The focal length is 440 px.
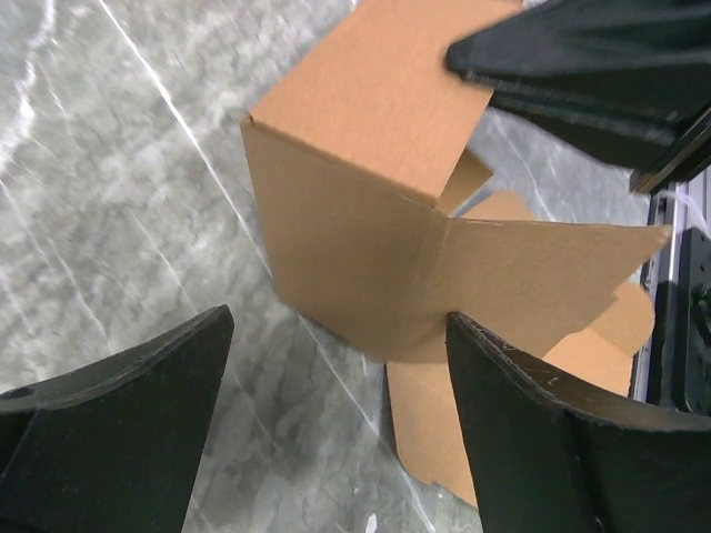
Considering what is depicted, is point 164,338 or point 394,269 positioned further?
point 394,269

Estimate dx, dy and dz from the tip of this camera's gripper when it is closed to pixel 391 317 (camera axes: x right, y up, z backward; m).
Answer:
(0.020, -0.001, -0.017)

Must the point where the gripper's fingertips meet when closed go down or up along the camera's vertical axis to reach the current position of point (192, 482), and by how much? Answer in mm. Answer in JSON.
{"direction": "down", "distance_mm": 41}

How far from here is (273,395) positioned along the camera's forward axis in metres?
0.186

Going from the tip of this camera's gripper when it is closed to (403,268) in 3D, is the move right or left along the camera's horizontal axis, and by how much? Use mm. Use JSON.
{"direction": "right", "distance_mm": 22}

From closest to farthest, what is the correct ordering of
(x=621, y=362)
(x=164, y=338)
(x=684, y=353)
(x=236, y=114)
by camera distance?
(x=164, y=338) < (x=236, y=114) < (x=621, y=362) < (x=684, y=353)

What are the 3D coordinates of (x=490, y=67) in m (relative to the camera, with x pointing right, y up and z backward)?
(0.043, 0.063, -0.135)

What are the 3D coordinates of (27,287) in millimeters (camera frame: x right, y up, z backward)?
(-122, -7, -160)

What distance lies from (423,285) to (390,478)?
10.6 cm

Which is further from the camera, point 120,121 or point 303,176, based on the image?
point 120,121

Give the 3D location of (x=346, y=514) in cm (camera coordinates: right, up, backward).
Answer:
(-0.3, -10.4, -18.2)

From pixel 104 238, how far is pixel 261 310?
0.071 meters

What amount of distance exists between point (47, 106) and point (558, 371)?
0.728 feet

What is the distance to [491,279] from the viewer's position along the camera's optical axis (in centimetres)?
13.8

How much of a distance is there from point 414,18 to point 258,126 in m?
0.077

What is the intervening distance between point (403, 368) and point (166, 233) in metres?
0.127

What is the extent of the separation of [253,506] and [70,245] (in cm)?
12.6

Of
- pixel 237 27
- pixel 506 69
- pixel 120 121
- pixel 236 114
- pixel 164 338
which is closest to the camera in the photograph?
pixel 164 338

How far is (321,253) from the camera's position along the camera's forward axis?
0.155 m

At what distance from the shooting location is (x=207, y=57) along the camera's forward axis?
23.6cm

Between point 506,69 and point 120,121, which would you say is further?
point 120,121

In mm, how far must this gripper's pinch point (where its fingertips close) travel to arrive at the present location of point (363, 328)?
39

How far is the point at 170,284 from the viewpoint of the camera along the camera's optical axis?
0.184 m

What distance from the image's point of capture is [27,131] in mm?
180

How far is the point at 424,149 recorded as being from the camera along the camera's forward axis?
0.399 feet

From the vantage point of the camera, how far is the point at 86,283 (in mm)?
169

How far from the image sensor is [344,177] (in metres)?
0.119
